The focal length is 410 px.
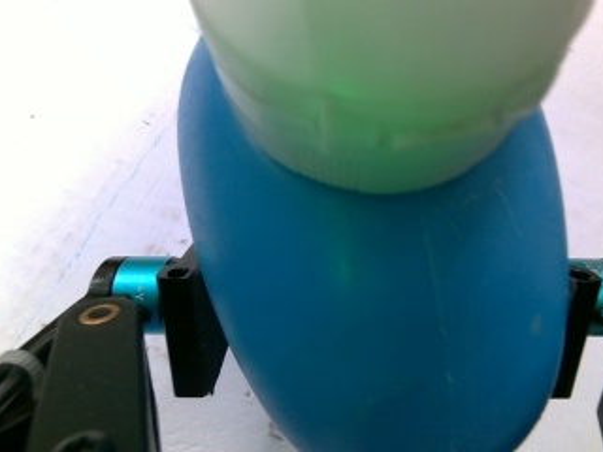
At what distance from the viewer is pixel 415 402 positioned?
6.1 cm

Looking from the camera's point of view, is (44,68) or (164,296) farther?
(44,68)

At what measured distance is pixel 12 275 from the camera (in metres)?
0.22

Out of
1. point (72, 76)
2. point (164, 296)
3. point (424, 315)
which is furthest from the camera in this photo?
point (72, 76)

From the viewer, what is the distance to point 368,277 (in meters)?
0.06

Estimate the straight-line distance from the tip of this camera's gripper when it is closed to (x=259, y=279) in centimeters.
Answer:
5.0

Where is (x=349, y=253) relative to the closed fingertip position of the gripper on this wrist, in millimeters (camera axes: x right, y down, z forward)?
(-8, -3, -49)

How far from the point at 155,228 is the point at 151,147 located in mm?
51

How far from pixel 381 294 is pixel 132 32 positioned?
281mm

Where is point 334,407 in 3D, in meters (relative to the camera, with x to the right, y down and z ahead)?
(0.005, 0.028, 0.062)

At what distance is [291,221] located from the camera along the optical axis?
67 mm

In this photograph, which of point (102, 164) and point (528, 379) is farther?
point (102, 164)

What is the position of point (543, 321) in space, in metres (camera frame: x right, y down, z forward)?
(0.041, 0.016, 0.067)

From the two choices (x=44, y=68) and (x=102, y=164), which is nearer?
(x=102, y=164)

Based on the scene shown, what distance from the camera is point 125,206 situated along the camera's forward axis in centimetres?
23.3

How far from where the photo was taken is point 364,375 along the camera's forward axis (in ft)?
0.20

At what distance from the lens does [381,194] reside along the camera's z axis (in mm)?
65

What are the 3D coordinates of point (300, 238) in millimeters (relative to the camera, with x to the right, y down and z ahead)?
(0, 2, 66)

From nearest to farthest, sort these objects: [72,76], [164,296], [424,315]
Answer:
1. [424,315]
2. [164,296]
3. [72,76]

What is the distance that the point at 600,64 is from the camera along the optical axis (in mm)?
247

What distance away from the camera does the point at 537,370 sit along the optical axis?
0.07m

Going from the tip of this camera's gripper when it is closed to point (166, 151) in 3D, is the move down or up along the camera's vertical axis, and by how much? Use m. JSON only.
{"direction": "up", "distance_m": 0.051}

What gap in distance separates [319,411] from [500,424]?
0.03 m

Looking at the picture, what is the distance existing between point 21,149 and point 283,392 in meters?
0.26

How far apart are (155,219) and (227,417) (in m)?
0.11

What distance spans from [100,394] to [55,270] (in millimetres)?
198

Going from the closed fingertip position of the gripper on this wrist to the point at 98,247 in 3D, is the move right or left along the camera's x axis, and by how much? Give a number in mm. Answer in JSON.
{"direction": "left", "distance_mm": 125}
